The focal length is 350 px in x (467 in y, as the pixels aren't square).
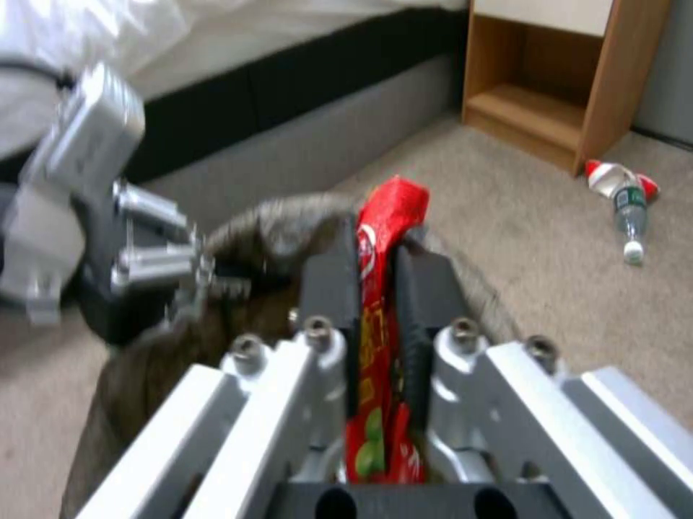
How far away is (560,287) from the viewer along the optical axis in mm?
723

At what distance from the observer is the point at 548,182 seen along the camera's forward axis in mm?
957

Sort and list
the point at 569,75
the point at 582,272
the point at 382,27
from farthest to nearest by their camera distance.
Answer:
the point at 569,75 > the point at 382,27 > the point at 582,272

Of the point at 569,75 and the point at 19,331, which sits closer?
the point at 19,331

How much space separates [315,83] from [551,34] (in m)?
0.836

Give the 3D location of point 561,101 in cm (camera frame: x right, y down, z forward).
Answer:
(67.6, -38.4, 110.0)

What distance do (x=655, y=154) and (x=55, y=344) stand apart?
62.50 inches

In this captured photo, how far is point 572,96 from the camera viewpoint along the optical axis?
3.651 feet

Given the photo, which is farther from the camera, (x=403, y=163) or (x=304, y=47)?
(x=403, y=163)

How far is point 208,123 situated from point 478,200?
69.9 centimetres

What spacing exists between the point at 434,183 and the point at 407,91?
0.265m

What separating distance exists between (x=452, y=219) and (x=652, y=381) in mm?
469

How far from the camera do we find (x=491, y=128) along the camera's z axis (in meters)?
1.142

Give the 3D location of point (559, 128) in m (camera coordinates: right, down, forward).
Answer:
(0.611, -0.290, 1.002)

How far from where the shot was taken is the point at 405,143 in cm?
119.5

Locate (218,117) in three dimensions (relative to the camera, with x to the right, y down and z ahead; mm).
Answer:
(-300, -253, 813)

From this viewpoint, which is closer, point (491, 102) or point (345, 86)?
point (345, 86)

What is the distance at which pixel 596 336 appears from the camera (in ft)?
2.104

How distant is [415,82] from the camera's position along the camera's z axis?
1.131m

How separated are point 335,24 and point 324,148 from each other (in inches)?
9.53

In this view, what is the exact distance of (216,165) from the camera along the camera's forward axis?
85.6cm

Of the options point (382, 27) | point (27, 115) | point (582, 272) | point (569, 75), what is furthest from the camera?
point (569, 75)

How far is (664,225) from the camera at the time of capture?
2.621ft
